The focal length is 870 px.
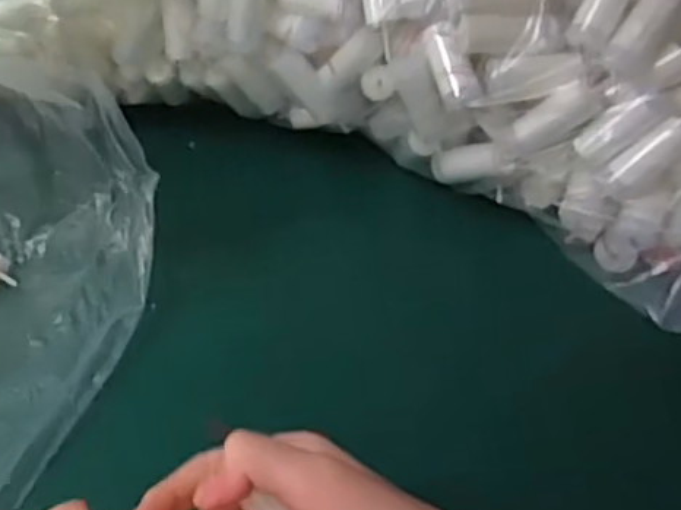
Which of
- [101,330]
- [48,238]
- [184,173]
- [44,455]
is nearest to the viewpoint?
[44,455]

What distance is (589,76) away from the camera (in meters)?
0.461

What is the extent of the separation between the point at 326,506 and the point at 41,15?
42.3 cm

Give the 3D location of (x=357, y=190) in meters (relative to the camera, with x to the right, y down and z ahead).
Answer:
(0.009, -0.043, 0.582)

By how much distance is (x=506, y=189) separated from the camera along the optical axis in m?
0.518

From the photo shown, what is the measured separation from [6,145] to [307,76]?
0.188 m

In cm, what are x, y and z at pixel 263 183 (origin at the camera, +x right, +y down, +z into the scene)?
(-5.5, -5.1, 60.7)

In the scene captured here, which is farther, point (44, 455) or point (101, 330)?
point (101, 330)

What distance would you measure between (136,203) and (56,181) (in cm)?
6.1

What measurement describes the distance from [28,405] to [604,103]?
0.327m

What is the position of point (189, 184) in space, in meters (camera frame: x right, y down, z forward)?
(-0.110, -0.051, 0.618)

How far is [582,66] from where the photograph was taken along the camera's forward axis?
461 mm

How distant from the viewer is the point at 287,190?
0.602 meters

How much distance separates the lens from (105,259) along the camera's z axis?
1.598 ft

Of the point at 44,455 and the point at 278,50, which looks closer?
the point at 44,455

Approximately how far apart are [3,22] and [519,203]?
1.197ft

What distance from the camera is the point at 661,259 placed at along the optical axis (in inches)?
18.71

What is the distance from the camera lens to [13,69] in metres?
0.441

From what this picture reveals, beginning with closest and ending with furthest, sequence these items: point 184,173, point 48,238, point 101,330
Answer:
point 101,330 < point 48,238 < point 184,173

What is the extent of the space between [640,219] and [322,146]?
20.9 cm

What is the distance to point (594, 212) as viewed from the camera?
0.482 meters

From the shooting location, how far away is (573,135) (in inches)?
18.54
